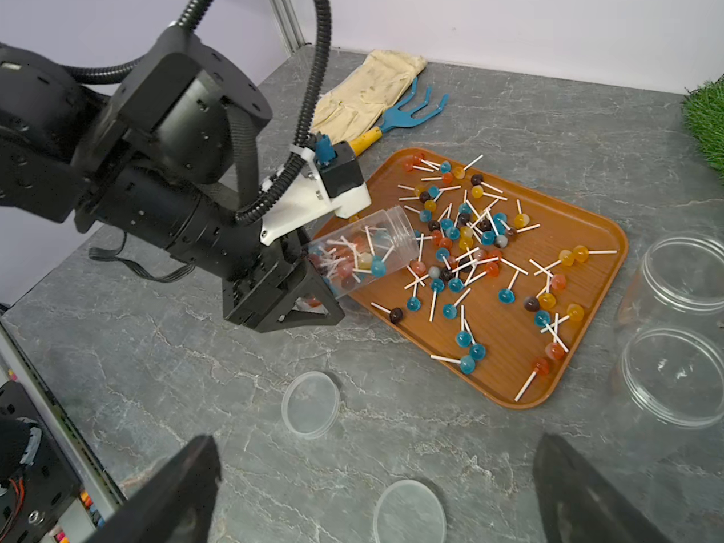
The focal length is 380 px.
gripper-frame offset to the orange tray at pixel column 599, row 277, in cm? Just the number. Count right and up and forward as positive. +22.1, -11.1, +26.5
